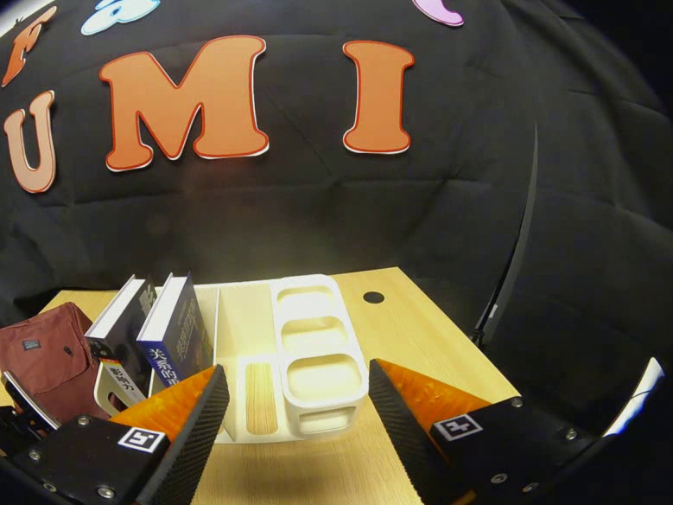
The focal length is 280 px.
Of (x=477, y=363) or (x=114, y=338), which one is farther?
(x=477, y=363)

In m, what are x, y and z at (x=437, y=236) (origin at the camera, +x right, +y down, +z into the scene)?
(0.287, -0.049, 0.746)

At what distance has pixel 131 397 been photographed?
260 mm

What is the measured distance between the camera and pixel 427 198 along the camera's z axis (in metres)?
0.68

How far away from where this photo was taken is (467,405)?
3.60 inches

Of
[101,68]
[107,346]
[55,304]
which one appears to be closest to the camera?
[107,346]

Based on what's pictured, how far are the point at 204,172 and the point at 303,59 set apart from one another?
33.3cm

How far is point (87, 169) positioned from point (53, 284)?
0.43 metres

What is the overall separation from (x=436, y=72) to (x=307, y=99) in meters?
0.33

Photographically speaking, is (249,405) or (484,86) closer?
(249,405)

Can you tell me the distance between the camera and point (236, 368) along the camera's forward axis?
44.4 cm

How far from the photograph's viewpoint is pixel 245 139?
18.67 inches

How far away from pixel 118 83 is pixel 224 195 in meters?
0.37

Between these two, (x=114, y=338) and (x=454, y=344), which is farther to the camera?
(x=454, y=344)

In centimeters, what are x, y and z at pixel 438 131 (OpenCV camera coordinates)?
(25.7, -32.0, 57.4)

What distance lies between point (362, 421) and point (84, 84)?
0.89m

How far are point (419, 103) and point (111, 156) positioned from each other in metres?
0.68

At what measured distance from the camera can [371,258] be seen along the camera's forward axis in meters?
0.76

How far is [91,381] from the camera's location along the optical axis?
282 millimetres

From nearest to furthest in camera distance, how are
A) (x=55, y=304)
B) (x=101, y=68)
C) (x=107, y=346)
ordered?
(x=107, y=346) < (x=101, y=68) < (x=55, y=304)

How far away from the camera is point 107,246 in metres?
0.52

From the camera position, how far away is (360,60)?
43.5 cm

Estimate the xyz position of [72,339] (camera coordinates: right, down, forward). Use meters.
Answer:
(-0.482, 0.196, 0.315)
